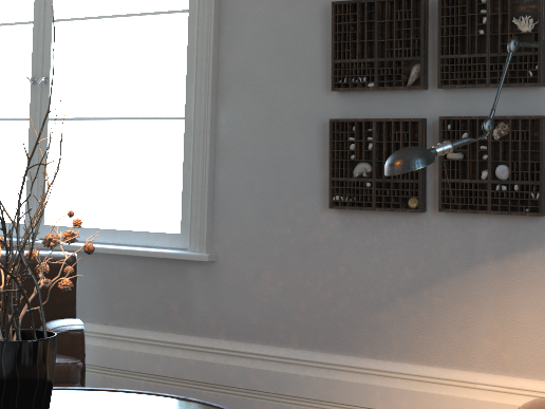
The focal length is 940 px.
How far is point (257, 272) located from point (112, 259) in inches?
36.6

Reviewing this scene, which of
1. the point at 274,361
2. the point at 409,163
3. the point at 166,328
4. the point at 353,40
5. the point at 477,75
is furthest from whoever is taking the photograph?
the point at 166,328

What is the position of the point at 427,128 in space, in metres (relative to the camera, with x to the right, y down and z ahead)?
(0.68, -0.34, 4.10)

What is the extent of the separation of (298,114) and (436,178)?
0.78 metres

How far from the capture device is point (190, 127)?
4.88 meters

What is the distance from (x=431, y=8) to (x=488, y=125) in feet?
4.67

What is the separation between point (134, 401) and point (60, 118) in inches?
112

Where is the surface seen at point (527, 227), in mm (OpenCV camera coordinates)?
(1066, 100, 3846)

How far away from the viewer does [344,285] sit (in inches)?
171

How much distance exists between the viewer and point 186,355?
4814mm

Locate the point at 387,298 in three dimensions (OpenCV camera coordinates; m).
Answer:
(0.52, 0.42, 4.22)

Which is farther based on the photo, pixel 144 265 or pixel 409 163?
pixel 144 265

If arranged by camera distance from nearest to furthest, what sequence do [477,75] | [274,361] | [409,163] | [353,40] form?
[409,163]
[477,75]
[353,40]
[274,361]

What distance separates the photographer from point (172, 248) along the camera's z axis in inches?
196

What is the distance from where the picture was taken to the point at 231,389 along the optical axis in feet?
15.2

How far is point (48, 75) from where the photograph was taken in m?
5.45

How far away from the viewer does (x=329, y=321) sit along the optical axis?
438 centimetres

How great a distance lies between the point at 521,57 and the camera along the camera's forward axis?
3829 mm

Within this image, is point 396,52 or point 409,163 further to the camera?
point 396,52

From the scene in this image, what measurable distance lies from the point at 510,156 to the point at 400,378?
3.64 ft

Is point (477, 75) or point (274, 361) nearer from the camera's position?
point (477, 75)

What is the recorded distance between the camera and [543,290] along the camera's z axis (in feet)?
12.5

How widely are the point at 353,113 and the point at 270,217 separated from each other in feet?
2.18
